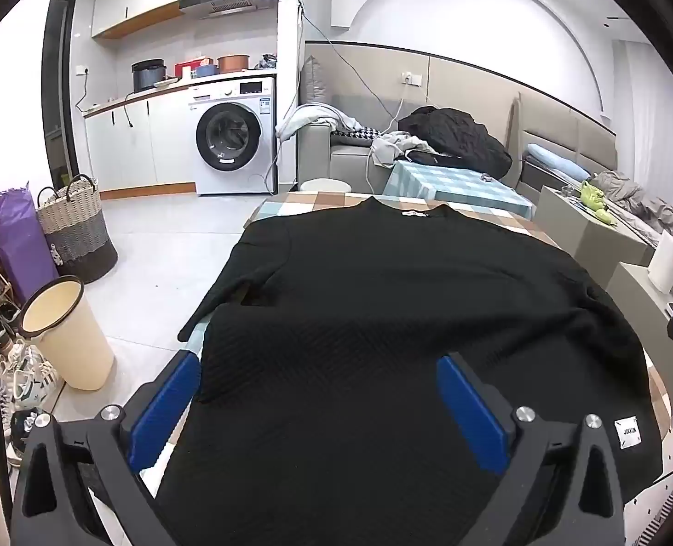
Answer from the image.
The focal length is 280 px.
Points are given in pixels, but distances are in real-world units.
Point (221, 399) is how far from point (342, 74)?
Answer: 2.27 m
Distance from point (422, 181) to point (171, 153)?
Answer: 1.87 m
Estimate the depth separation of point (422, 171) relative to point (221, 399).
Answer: 1.21 m
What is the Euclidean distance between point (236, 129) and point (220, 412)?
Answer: 1.95 m
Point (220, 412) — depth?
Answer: 0.23 m
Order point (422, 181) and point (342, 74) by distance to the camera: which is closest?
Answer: point (422, 181)
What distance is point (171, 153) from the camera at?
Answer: 1.83 m
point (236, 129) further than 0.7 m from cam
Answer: yes
